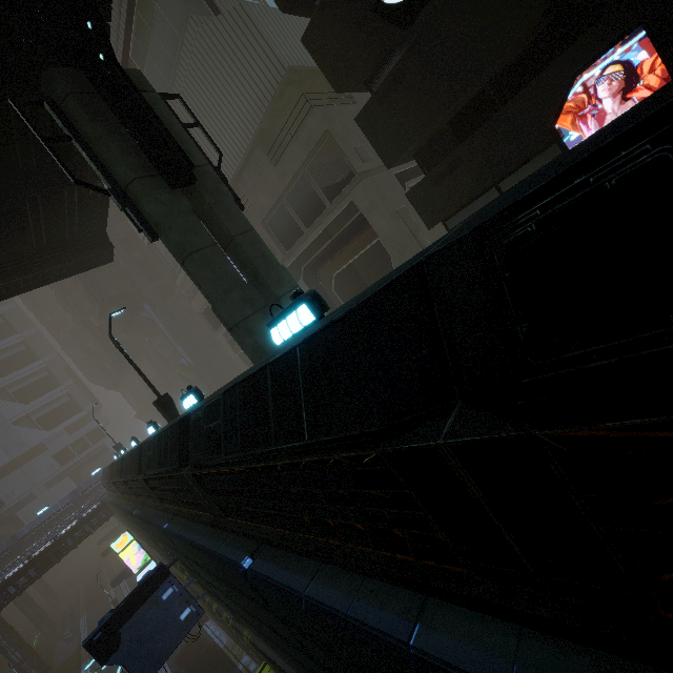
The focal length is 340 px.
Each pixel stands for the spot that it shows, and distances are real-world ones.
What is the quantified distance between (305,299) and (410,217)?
15918mm

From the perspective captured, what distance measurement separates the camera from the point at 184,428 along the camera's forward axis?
688 centimetres

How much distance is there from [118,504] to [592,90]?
27.4 meters

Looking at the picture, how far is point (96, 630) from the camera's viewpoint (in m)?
9.55

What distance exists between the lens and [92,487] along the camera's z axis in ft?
134

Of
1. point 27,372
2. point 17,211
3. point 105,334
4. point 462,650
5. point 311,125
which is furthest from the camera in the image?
point 27,372

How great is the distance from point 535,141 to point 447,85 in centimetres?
290

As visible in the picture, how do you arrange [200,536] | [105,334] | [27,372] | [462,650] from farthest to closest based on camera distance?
[27,372] → [105,334] → [200,536] → [462,650]

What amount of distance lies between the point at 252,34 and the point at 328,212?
9.04 meters

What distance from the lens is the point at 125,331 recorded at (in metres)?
43.4

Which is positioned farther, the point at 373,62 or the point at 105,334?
the point at 105,334

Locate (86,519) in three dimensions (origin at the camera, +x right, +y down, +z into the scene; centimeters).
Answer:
(-2136, 1569, 2878)

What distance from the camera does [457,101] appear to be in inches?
382

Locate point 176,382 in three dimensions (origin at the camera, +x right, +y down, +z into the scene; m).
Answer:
(-22.13, 6.31, 46.44)

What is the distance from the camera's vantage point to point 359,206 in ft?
58.6

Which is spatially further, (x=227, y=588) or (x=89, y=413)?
(x=89, y=413)

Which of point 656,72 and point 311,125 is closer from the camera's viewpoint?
point 656,72

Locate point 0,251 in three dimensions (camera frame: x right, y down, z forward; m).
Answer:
(-12.89, -3.25, 12.91)

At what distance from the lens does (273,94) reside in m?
16.9

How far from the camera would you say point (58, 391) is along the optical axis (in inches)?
2442

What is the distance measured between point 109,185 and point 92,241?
11.4 meters

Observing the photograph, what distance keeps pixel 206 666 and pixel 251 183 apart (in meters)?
31.2

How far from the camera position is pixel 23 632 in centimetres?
5578
